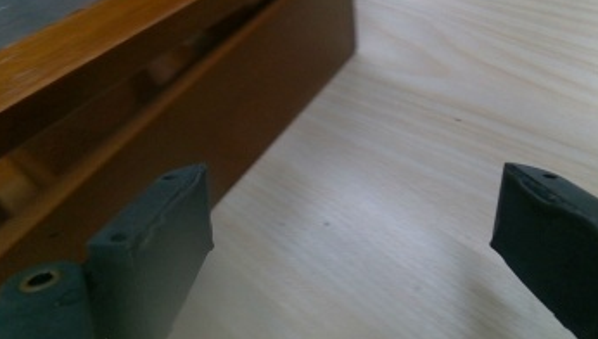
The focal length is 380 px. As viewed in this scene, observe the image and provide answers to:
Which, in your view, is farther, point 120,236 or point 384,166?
point 384,166

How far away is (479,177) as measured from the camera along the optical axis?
13.3cm

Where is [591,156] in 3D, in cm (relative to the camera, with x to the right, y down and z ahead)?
(10.5, -0.5, 12.8)

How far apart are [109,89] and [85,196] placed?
1.13 inches

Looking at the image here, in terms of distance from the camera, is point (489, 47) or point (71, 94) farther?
point (489, 47)

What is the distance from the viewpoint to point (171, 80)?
108 mm

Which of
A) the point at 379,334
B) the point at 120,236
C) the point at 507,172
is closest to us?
the point at 120,236

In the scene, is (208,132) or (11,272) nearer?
(11,272)

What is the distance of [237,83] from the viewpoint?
0.125 metres

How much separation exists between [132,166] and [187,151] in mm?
16

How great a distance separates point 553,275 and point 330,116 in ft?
0.343

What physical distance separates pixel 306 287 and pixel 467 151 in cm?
7.8

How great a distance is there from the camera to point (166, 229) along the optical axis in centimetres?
7.1

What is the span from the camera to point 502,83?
152 millimetres

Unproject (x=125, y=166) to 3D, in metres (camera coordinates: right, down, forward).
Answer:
(-0.048, -0.001, 0.106)

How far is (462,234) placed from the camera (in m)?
0.124

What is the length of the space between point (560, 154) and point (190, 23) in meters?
0.133

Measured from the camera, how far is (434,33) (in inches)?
6.83

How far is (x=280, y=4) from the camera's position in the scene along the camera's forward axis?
0.123 m

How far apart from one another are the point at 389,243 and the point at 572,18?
0.452 feet

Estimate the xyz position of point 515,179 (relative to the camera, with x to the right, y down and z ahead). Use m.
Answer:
(0.048, 0.002, 0.081)

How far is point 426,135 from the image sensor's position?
0.146 meters

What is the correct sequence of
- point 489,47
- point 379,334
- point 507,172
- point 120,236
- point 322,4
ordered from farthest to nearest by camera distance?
point 489,47, point 322,4, point 379,334, point 507,172, point 120,236
